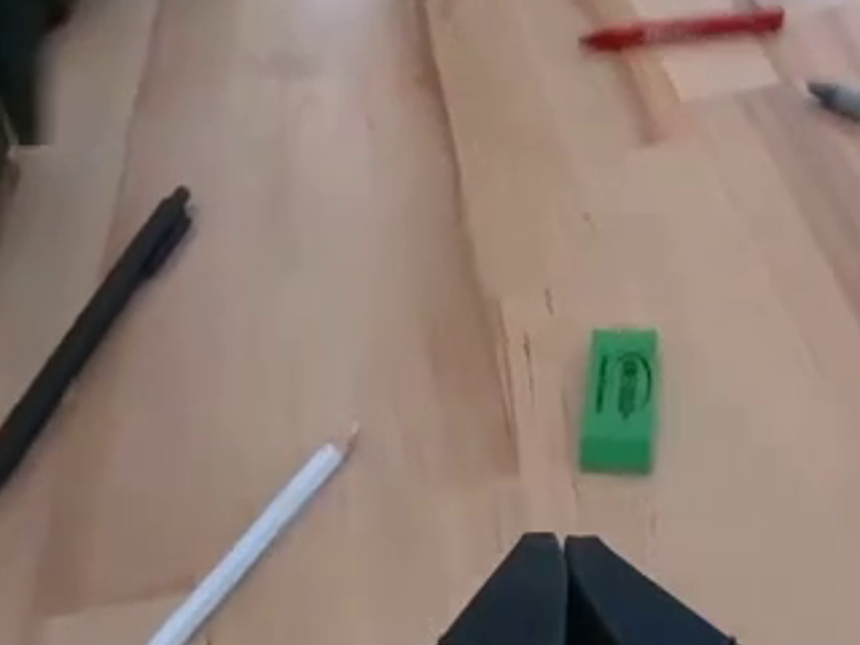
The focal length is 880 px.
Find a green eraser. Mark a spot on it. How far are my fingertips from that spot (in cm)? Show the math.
Where the fingertips would meet: at (569, 566), depth ≈ 10.9 cm
Green eraser: at (619, 399), depth ≈ 25.1 cm
Ahead = object depth − fingertip depth = 25.1 − 10.9 = 14.2 cm
Right of the fingertips ≈ 2.8 cm
Down from the fingertips ≈ -2.4 cm
Total distance = √(ahead² + right² + down²) = √(14.2² + 2.8² + (-2.4)²) = 14.7 cm
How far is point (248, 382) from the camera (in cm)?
28.1
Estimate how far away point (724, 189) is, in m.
0.31
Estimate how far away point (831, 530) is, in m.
0.23
